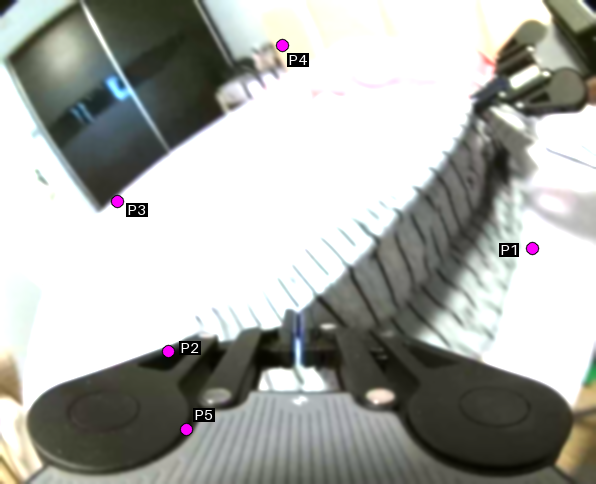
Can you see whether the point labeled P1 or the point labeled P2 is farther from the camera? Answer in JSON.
{"answer": "point labeled P1"}
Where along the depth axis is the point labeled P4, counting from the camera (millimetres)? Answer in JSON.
{"answer_mm": 1388}
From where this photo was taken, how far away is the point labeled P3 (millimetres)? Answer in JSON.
{"answer_mm": 1243}
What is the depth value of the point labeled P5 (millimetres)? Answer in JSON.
{"answer_mm": 47}
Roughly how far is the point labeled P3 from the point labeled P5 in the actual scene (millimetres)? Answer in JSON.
{"answer_mm": 1542}
